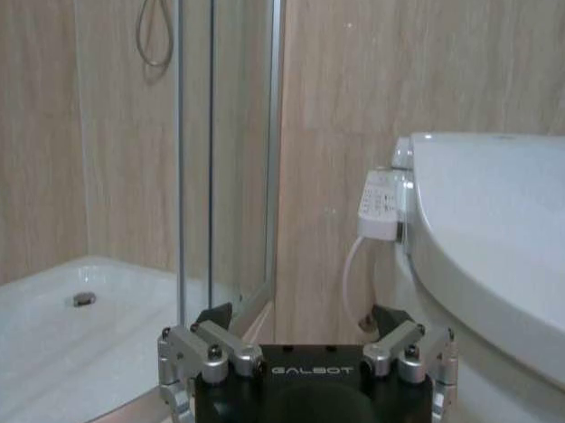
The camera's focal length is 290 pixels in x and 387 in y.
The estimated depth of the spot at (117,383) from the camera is 0.73 m.
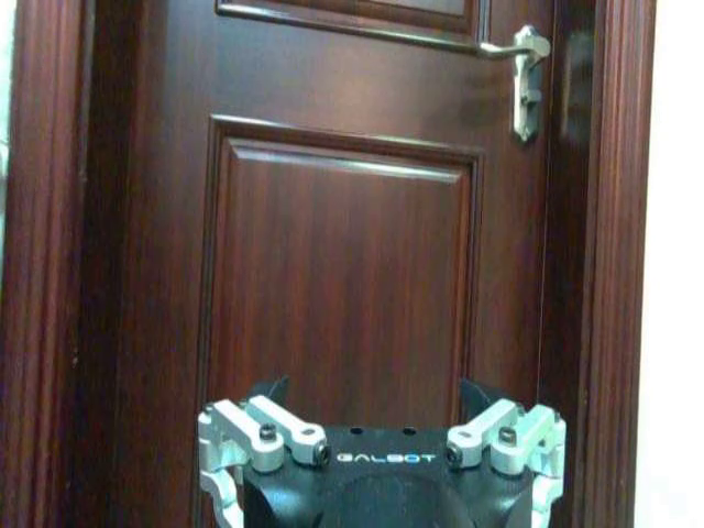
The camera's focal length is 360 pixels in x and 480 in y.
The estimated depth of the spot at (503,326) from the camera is 0.61 m.
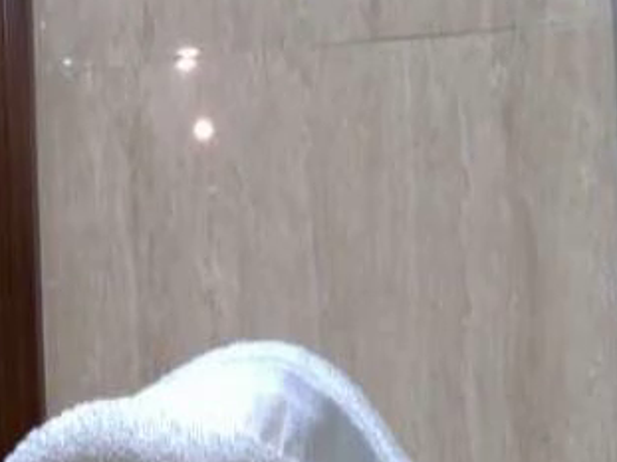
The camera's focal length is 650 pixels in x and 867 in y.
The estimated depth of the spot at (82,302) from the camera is 0.55 m.
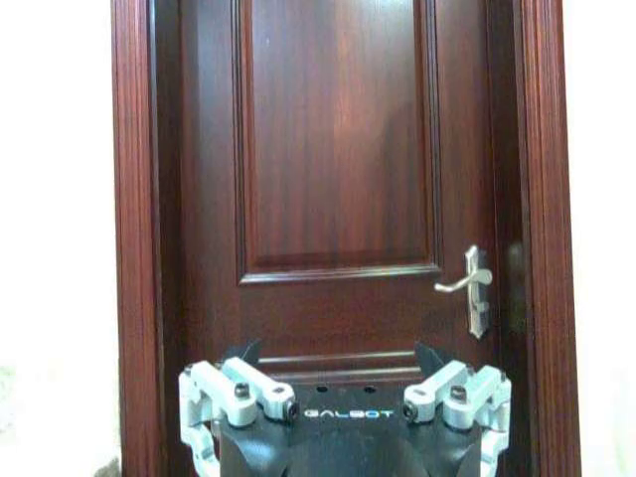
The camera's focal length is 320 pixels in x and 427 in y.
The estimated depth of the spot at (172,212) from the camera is 0.65 m.
